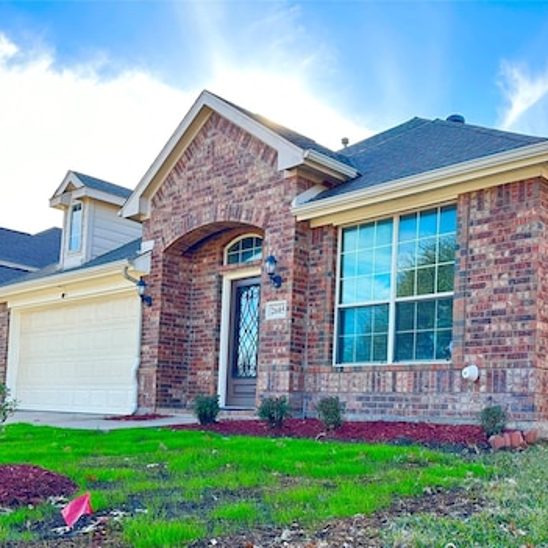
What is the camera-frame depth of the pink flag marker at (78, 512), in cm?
459.0
